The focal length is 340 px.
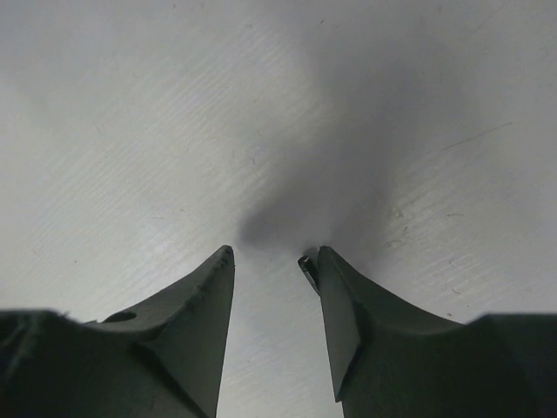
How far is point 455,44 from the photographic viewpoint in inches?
4.54

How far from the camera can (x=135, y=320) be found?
0.222ft

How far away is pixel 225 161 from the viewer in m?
0.146

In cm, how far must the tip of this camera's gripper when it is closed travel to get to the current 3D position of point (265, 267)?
1.5

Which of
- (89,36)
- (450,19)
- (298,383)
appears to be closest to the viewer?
(450,19)

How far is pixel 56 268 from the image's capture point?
0.188 m

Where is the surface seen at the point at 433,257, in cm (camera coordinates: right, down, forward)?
(6.5, 1.9, 14.2)

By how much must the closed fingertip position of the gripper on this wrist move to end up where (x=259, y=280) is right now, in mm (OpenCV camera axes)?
(-8, 16, 14)

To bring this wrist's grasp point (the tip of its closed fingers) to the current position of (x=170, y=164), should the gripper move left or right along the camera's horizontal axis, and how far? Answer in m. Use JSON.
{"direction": "left", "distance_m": 0.048}

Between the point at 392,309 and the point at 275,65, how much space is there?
0.098 meters

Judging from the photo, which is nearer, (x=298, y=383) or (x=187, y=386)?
(x=187, y=386)

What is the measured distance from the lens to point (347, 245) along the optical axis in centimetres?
14.8

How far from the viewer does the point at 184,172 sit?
0.152 m

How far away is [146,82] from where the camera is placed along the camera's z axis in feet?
0.464

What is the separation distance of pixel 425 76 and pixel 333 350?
3.94 inches

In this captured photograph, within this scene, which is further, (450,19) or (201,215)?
(201,215)

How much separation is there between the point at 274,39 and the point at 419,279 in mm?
115

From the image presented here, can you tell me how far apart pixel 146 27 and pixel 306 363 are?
17.2cm

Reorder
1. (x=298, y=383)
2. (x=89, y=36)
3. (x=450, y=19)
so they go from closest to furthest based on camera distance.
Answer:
(x=450, y=19) < (x=89, y=36) < (x=298, y=383)

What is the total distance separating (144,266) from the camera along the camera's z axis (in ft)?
0.575

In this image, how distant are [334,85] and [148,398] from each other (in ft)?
0.375

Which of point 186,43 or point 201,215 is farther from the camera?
point 201,215

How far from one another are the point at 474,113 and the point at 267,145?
0.257 feet

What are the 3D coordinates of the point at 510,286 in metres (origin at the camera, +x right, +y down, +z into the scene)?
(0.096, 0.032, 0.140)

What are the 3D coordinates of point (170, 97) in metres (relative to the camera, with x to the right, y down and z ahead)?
(-0.046, -0.048, 0.142)

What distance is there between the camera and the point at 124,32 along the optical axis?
136 mm

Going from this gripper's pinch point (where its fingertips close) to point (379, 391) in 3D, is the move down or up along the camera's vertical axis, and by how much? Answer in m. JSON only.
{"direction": "down", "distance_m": 0.018}
